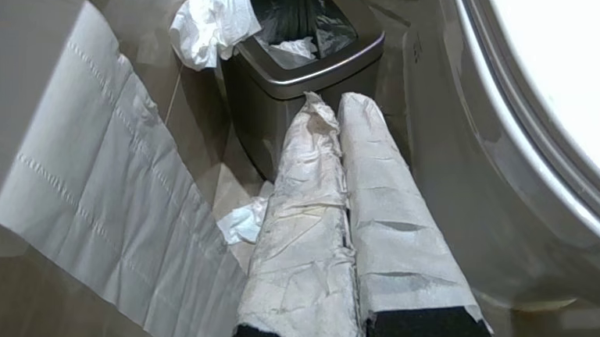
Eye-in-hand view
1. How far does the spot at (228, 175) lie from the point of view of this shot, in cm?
84.9cm
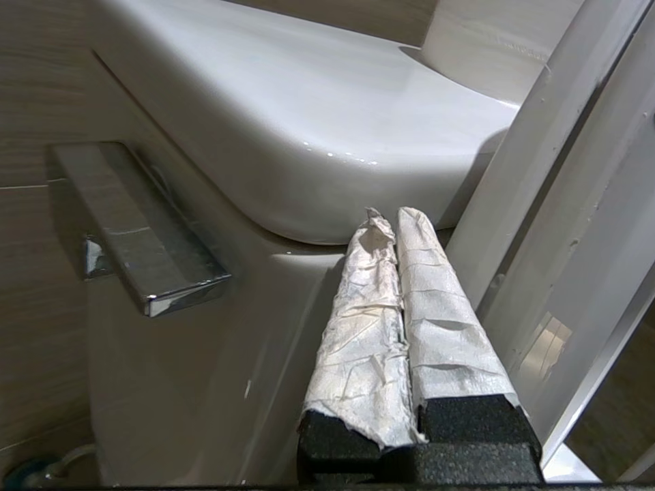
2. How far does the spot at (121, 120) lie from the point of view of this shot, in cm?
19.3cm
